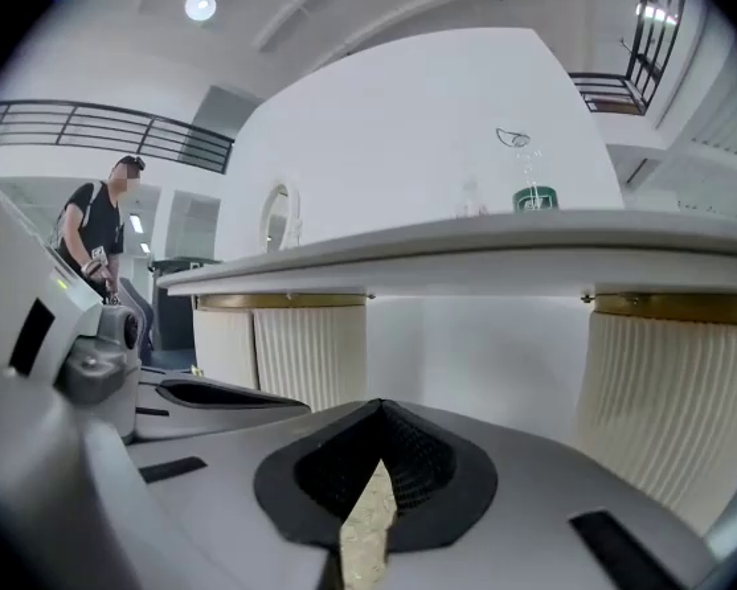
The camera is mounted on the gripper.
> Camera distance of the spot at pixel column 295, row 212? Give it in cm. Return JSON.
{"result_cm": 114}
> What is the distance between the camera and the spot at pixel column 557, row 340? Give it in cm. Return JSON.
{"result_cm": 41}
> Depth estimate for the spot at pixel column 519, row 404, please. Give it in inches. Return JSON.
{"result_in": 18}
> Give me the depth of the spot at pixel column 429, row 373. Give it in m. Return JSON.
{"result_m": 0.65}
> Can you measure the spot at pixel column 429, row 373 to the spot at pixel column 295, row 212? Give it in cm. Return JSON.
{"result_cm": 113}
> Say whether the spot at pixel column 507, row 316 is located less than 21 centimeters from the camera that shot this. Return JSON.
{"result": false}
